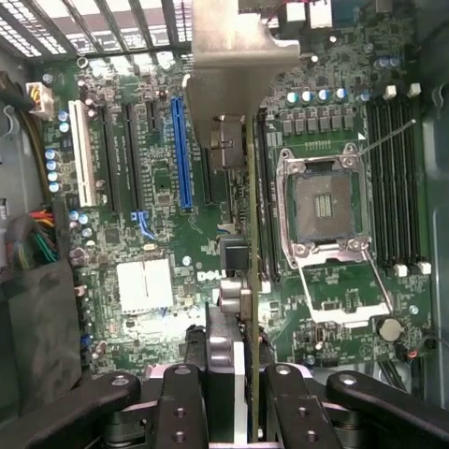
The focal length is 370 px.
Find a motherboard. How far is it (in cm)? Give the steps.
Pixel: (153, 210)
Opposite edges: (67, 223), (424, 184)
Apparent size = √((424 - 67)² + (223 - 184)²) = 359 px
Real size ≈ 30.6 cm
Distance = focal length × real size / apparent size = 370 × 30.6 / 359 = 31.5 cm
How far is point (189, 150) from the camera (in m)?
0.311
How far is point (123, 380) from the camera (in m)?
0.099
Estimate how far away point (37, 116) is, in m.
0.299
